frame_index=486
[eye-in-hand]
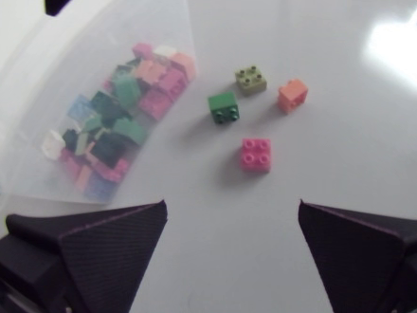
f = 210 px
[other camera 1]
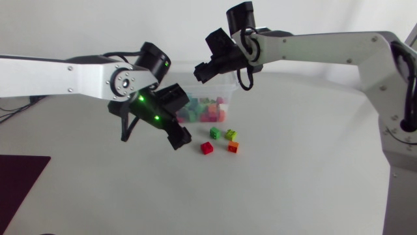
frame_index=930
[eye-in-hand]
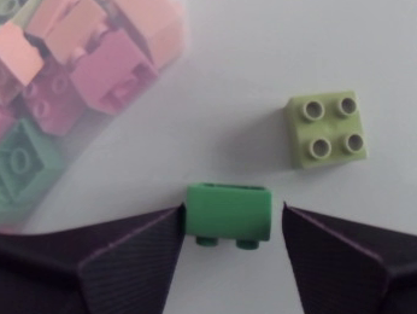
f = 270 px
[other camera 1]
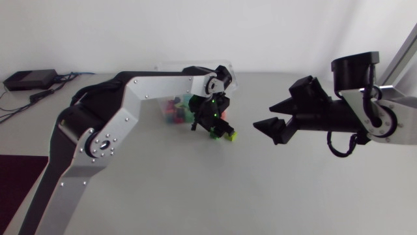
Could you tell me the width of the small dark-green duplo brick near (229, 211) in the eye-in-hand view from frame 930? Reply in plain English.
The small dark-green duplo brick near (229, 211) in the eye-in-hand view from frame 930 is approximately 2.1 cm in width.
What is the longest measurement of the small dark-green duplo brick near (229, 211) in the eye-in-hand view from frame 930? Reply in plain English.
A ruler laid along the small dark-green duplo brick near (229, 211) in the eye-in-hand view from frame 930 would read about 3.1 cm.
